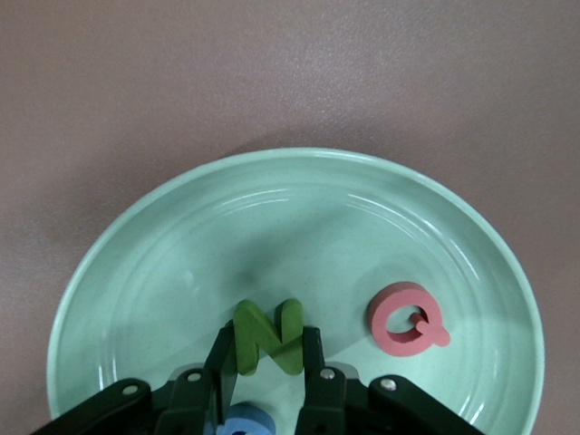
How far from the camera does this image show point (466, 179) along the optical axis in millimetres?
149

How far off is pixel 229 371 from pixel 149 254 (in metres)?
0.06

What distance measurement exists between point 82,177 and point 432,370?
0.18m

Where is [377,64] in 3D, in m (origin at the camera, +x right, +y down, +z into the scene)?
(0.034, -0.061, 0.137)

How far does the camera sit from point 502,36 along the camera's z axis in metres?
0.14

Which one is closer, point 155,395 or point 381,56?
point 155,395

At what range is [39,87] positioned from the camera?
13.5 cm

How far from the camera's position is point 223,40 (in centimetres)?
13.4

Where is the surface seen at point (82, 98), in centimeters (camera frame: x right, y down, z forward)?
(-8.2, -4.7, 13.6)

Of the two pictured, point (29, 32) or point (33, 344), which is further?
point (33, 344)

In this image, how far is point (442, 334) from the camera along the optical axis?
154 mm

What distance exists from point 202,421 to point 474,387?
13.3 cm

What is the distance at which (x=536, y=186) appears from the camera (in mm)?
151

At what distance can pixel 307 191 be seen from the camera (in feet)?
0.46

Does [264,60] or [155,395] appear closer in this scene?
[155,395]

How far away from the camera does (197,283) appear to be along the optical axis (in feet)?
0.50

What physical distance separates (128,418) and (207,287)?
2.33 inches
